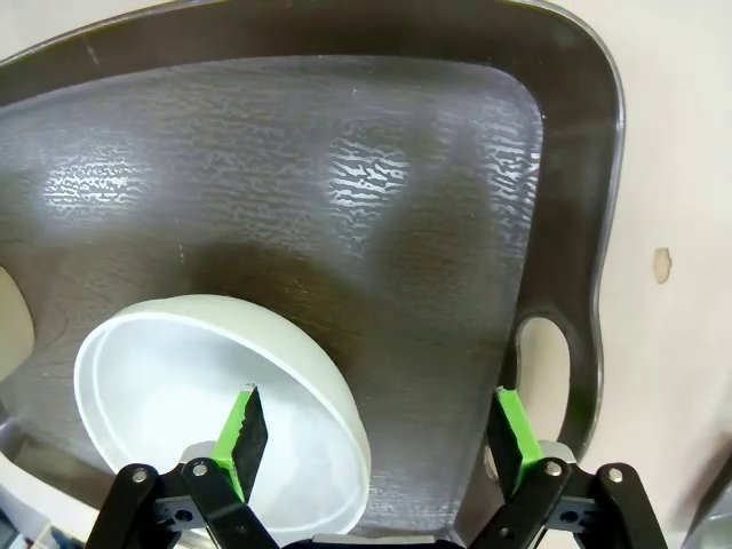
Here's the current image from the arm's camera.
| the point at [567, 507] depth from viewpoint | 85 millimetres |
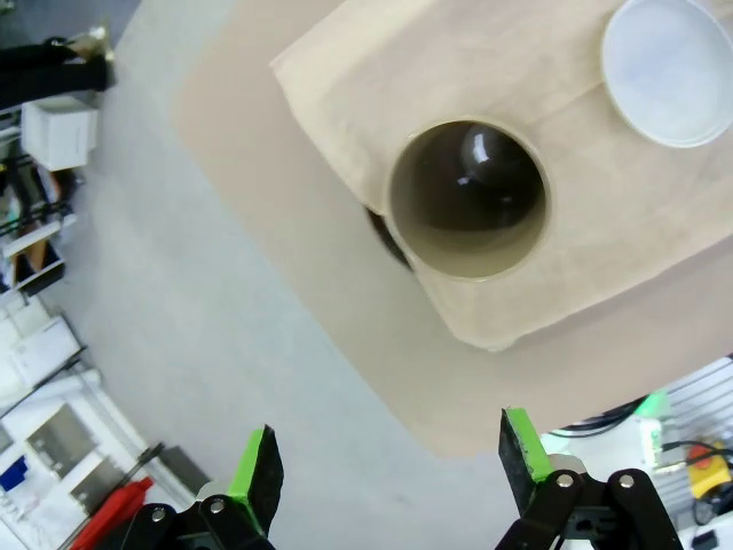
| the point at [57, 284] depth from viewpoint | 2534 millimetres |
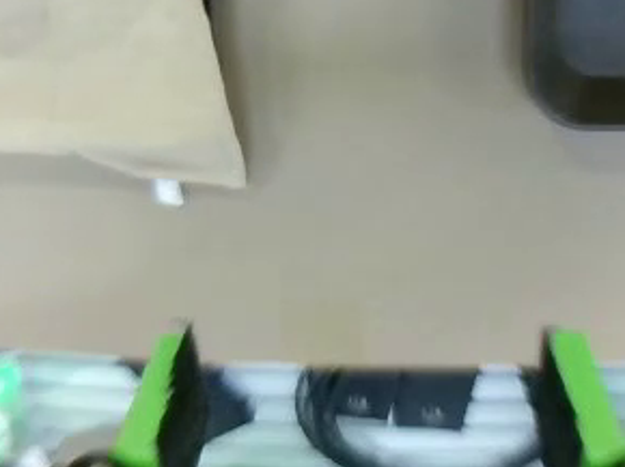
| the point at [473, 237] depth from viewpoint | 410 millimetres |
